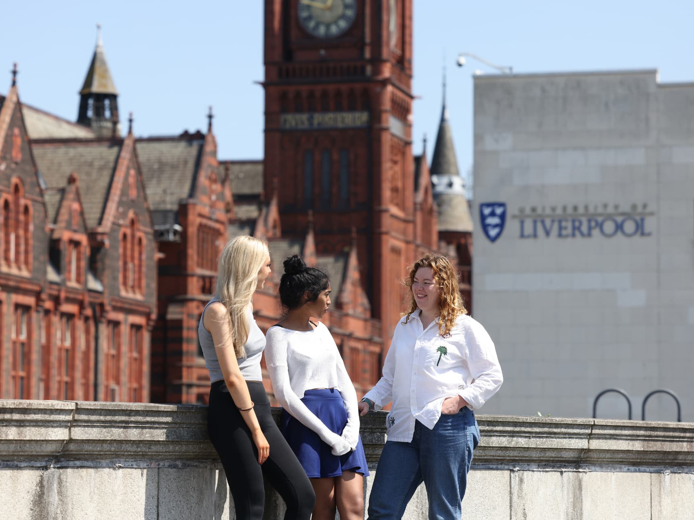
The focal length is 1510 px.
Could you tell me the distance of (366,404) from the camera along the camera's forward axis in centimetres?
885

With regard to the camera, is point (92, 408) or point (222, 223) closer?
point (92, 408)

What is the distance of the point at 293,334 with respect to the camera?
27.7 ft

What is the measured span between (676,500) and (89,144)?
51251 millimetres

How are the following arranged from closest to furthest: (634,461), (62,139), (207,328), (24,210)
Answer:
(207,328) → (634,461) → (24,210) → (62,139)

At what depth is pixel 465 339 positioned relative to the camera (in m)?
8.51

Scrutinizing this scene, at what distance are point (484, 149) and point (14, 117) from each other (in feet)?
54.2

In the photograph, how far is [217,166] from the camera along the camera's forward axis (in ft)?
218

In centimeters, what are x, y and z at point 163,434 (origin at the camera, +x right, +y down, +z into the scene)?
(-105, 99, 861)

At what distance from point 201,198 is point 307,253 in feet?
52.4

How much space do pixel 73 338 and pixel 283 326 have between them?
47.2 m

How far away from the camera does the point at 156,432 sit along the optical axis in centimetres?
859

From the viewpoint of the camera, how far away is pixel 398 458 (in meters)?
8.61

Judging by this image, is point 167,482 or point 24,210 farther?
point 24,210

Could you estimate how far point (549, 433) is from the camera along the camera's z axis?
33.4 feet

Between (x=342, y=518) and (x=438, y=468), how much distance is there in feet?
2.01

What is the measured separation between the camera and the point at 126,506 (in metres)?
8.66

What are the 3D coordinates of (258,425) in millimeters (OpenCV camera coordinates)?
(-472, 883, 8044)

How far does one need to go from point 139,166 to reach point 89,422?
5205 centimetres

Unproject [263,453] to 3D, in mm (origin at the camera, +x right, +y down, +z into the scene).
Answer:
(-444, 1030, 8036)

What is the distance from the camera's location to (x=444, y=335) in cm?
850

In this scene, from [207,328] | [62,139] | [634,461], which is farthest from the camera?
[62,139]
